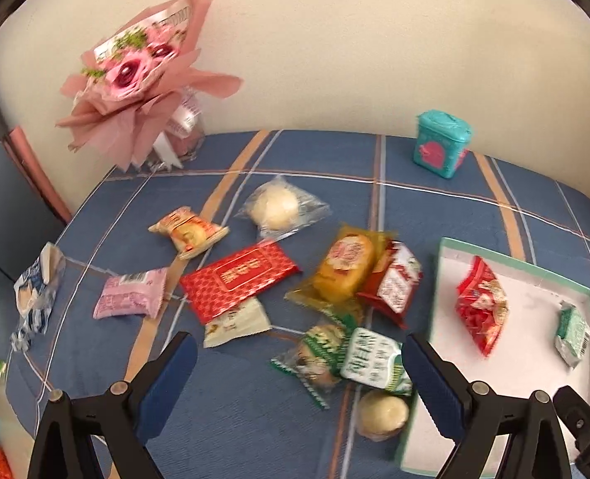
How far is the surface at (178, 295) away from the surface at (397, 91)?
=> Best guess: 19.6 inches.
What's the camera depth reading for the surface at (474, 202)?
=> Roughly 12.0 inches.
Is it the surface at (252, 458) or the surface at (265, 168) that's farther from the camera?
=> The surface at (265, 168) is more distant.
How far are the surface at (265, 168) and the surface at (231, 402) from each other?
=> Somewhere around 13.1 inches.
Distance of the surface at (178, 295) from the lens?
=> That's 10.6 inches.
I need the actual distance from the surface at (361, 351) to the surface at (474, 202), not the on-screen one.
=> Best guess: 11.3 inches.
